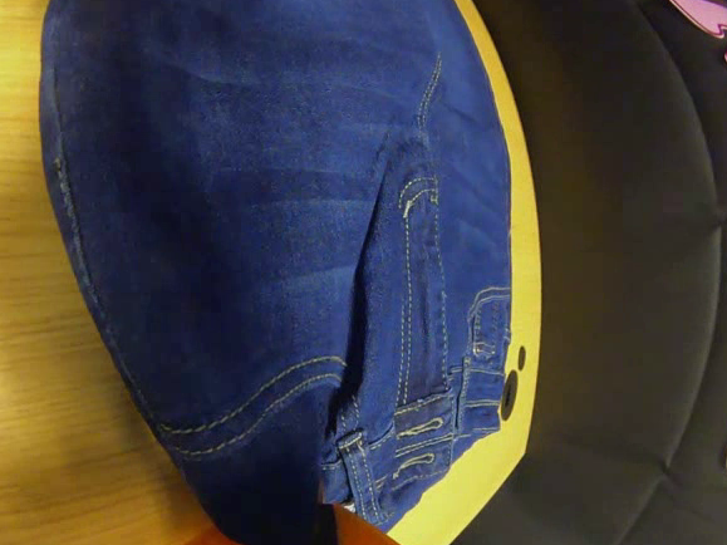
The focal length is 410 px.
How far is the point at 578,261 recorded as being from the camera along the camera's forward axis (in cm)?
44.0

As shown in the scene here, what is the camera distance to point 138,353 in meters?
0.079

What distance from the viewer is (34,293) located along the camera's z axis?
65 mm

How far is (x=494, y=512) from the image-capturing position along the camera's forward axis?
52.3cm

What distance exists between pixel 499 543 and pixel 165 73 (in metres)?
0.764

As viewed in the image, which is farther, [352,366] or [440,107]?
[440,107]

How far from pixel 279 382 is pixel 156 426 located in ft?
0.117

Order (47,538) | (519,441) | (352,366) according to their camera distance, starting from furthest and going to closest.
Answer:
(519,441), (352,366), (47,538)

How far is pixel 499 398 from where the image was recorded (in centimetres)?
29.6

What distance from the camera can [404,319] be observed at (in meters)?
0.157

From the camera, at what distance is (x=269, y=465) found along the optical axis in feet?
0.319

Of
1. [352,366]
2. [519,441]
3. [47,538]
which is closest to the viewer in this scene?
[47,538]

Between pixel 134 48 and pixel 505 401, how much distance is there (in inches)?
15.80

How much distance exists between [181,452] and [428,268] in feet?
0.421

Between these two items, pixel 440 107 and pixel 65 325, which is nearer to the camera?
pixel 65 325

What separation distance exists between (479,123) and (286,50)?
195mm

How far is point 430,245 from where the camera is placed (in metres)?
0.177

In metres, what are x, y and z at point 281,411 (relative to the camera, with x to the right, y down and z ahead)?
(-0.022, 0.043, 0.101)

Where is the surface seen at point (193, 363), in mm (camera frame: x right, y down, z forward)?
(-40, 24, 86)

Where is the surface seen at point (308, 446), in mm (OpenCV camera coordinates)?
(-15, 58, 108)

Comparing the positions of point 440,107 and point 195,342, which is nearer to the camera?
point 195,342

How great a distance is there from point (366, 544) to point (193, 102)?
143 mm

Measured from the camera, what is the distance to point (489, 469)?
344 millimetres
